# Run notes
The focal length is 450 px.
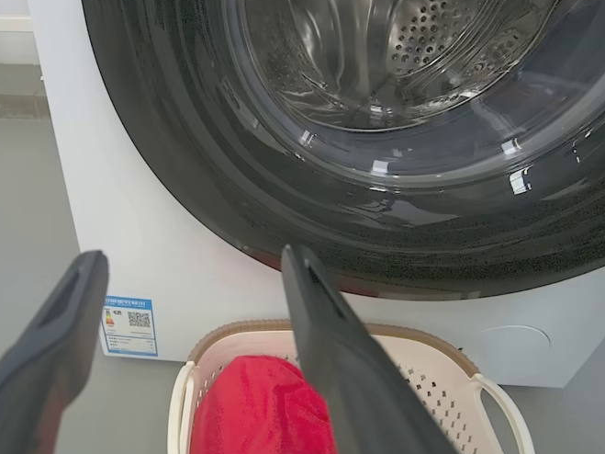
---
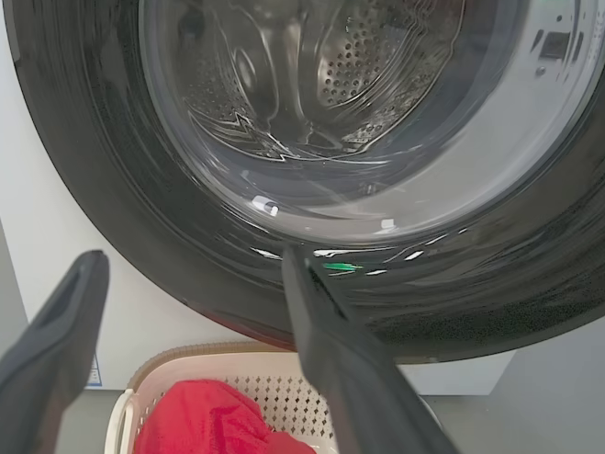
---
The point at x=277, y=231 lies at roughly forty-two centimetres from the camera.
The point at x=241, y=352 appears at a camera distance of fifty-one centimetres.
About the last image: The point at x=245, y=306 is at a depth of forty-three centimetres.
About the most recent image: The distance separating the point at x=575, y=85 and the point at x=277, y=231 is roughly twenty-seven centimetres.
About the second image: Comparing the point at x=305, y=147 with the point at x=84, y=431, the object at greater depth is the point at x=84, y=431.
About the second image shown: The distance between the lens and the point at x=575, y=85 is forty centimetres.
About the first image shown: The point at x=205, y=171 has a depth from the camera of thirty-six centimetres.
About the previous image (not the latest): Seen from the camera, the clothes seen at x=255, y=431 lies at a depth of forty-one centimetres.
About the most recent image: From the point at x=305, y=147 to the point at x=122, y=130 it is seventeen centimetres.
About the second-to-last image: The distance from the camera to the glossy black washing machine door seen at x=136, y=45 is thirty centimetres.
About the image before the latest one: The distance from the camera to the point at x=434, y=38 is thirty-seven centimetres.
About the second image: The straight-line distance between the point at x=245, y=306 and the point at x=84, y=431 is twenty-six centimetres.
